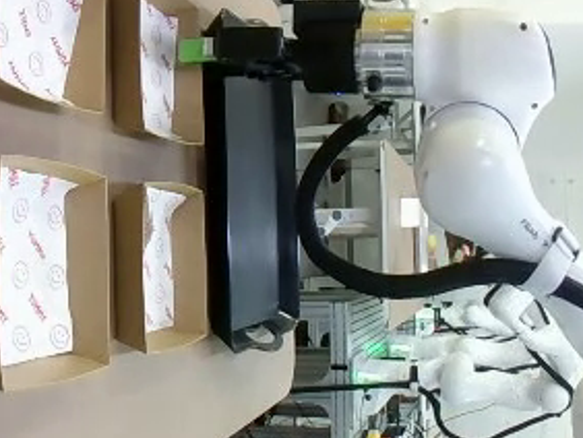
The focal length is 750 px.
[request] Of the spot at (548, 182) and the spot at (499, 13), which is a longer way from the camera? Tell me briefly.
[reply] Looks like the spot at (548, 182).
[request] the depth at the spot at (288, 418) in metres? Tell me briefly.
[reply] That's 2.6 m.
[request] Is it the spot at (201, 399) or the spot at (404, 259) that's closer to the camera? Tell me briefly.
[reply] Going with the spot at (201, 399).
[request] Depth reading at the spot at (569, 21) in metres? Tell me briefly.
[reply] Around 4.2 m.
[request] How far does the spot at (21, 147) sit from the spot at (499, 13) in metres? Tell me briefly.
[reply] Estimated: 0.4 m.
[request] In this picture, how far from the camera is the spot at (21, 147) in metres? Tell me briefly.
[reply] I'd say 0.5 m.
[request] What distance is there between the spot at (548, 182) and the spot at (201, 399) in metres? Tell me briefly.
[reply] Roughly 4.2 m.
